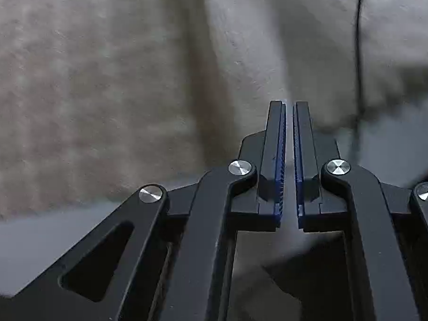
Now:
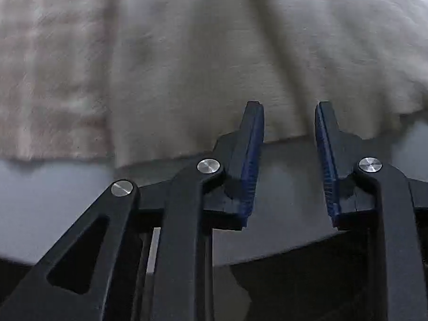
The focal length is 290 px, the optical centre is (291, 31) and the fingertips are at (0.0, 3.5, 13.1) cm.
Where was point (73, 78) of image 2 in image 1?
[169, 104]
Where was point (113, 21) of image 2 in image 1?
[195, 45]
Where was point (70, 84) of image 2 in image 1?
[167, 110]
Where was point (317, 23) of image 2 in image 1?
[362, 17]
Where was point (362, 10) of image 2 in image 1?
out of view
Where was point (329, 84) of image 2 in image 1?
[380, 66]
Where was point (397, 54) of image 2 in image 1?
out of view
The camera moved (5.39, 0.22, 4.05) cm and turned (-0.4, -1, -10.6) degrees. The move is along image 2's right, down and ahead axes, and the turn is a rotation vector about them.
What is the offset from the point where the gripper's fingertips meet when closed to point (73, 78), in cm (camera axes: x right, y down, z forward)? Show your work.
Match in image 1: (169, 104)
Lens distortion: too large to triangulate
Depth ≈ 15.6 cm
Right of the camera ≈ -15.0 cm
Down from the camera ≈ 3.2 cm
From the fingertips = (right, down, depth) − fingertips = (-15.0, 3.2, 15.6) − (0.0, 3.5, 13.1) = (-15.0, -0.3, 2.5) cm
Would the fingertips close on that exact spot? no
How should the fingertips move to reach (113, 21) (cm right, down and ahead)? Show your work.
Match in image 1: (195, 45)
Lens distortion: too large to triangulate
Depth ≈ 17.9 cm
Right of the camera ≈ -12.7 cm
Down from the camera ≈ -0.7 cm
From the fingertips = (right, down, depth) − fingertips = (-12.7, -0.7, 17.9) − (0.0, 3.5, 13.1) = (-12.7, -4.2, 4.8) cm
Would the fingertips close on that exact spot? no
